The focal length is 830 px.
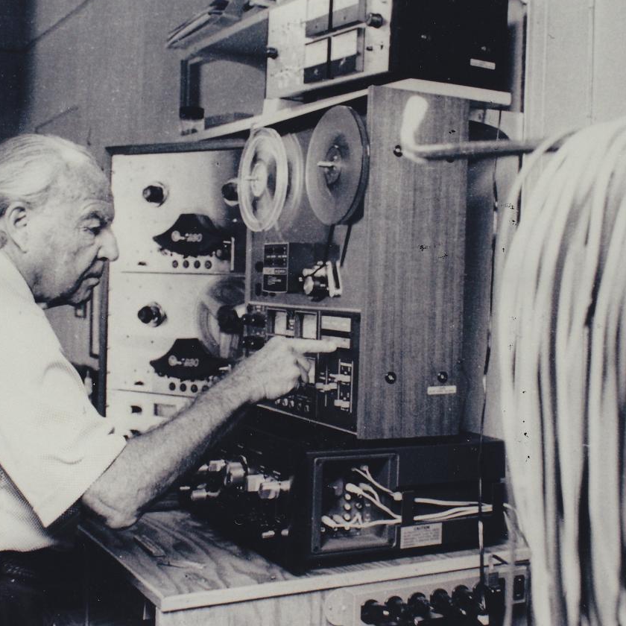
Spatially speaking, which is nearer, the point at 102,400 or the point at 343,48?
the point at 343,48

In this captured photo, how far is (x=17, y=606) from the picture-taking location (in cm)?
157

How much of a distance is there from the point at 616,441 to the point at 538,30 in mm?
968

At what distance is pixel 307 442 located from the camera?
1548 mm

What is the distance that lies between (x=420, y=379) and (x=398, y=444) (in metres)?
0.14

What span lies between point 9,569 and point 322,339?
2.41 feet

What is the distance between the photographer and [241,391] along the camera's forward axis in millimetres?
1584

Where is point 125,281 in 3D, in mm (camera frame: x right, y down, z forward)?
(-570, -97, 2538)

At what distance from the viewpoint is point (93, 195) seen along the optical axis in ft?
5.74

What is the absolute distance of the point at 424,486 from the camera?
158 centimetres

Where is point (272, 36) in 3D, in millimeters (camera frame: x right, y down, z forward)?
(-98, -666, 1990)

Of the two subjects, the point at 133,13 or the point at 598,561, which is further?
the point at 133,13

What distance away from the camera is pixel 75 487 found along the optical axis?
4.60 ft

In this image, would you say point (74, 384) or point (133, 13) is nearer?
point (74, 384)

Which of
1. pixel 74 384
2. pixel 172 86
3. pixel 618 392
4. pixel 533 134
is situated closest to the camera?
pixel 618 392

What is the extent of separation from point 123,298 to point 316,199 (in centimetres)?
101

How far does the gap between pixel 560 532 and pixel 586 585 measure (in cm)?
8

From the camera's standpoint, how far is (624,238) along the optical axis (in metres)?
1.07

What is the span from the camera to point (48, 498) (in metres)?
1.40

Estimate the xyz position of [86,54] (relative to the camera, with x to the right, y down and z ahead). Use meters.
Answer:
(-1.05, -1.20, 3.84)

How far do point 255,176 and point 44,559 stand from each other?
936mm

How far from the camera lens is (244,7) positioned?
2.28 metres

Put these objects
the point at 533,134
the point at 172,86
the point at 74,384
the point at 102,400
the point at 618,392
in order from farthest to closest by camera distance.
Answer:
1. the point at 172,86
2. the point at 102,400
3. the point at 533,134
4. the point at 74,384
5. the point at 618,392
